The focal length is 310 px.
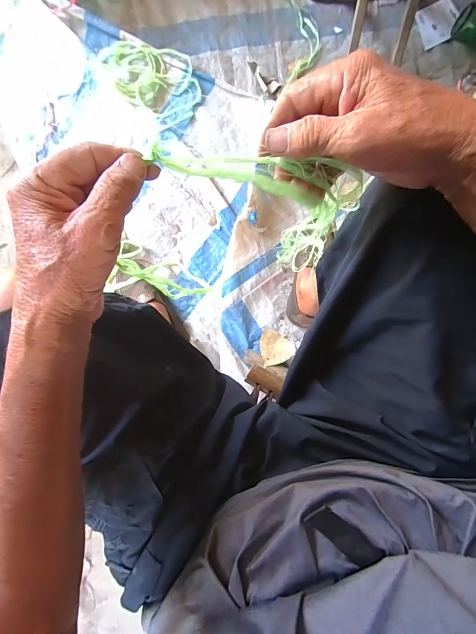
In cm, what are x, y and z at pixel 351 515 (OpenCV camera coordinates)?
(10.2, 17.9, 28.0)

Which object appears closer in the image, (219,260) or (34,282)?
(34,282)

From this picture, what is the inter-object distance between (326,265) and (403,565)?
316 mm

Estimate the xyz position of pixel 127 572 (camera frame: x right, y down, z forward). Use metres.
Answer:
(-0.119, 0.276, 0.335)

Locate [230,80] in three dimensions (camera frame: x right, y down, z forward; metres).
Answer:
(-0.020, -0.653, 0.858)

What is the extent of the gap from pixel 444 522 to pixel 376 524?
0.223 ft

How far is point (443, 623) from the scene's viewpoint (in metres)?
0.196

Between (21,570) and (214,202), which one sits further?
(214,202)

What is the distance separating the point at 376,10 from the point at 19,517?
1.300 metres

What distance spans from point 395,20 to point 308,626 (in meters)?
1.332

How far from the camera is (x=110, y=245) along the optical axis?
19.8 centimetres

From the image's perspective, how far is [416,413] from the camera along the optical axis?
1.049ft

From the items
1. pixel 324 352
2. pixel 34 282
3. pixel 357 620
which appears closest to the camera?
pixel 34 282

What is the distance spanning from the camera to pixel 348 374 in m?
0.379

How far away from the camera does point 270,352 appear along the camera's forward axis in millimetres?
773

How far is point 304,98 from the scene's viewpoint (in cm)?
22.7

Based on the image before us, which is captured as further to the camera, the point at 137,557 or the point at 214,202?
the point at 214,202

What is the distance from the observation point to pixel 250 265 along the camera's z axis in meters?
0.784

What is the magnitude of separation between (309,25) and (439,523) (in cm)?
114.9

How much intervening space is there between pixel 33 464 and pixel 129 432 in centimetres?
10.5

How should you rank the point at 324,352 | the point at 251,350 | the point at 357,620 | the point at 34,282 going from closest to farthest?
the point at 34,282, the point at 357,620, the point at 324,352, the point at 251,350

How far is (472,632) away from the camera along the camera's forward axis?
0.188 m

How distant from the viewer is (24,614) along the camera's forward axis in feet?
0.650
